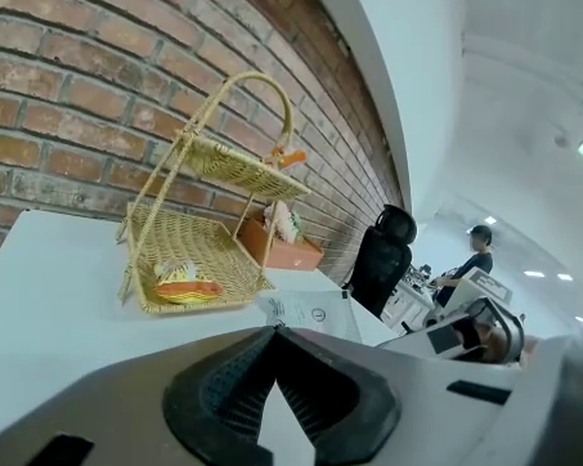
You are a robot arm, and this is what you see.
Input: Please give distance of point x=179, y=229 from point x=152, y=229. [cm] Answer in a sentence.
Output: The segment joining point x=179, y=229 and point x=152, y=229 has a length of 5.9 centimetres.
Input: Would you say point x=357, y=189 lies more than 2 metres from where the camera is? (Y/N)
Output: N.
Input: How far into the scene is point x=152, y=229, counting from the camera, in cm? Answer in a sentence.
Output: The camera sees point x=152, y=229 at a depth of 31.6 centimetres.
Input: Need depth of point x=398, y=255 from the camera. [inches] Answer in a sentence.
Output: The distance between the lens and point x=398, y=255 is 35.2 inches.
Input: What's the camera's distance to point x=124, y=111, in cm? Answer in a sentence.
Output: From the lens, point x=124, y=111 is about 22.9 centimetres away.
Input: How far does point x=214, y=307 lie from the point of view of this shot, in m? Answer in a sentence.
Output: The distance from the camera to point x=214, y=307 is 0.210 metres.
